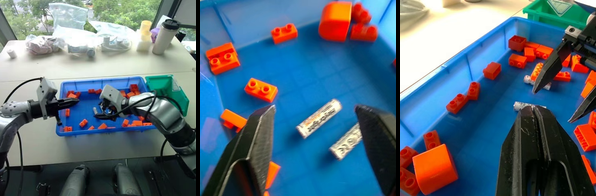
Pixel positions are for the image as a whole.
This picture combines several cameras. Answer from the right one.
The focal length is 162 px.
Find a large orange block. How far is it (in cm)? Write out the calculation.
Pixel: (435, 163)
Edges: (426, 151), (441, 187)
Size in the image = sqrt((441 - 426)^2 + (187 - 151)^2) = 39 px
Actual size ≈ 4.0 cm
Distance from the camera = focal length * actual size / size in the image = 162 * 4.0 / 39 = 16.6 cm
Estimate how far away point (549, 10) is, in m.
0.44
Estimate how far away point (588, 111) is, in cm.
17.0
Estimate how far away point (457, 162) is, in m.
0.19
